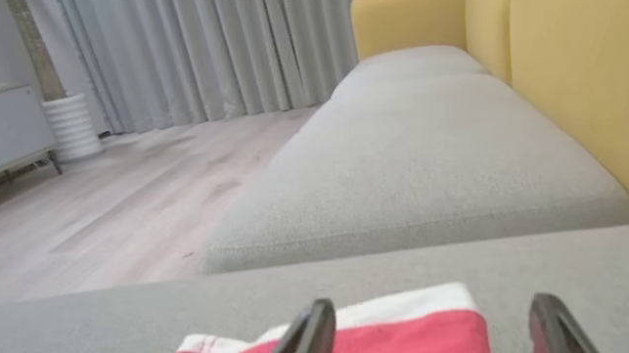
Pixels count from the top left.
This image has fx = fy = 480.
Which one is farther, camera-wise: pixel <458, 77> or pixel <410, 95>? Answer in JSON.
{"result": "pixel <458, 77>"}

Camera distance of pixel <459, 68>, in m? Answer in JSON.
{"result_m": 1.63}

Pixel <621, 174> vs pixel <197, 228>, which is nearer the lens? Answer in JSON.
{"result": "pixel <621, 174>"}

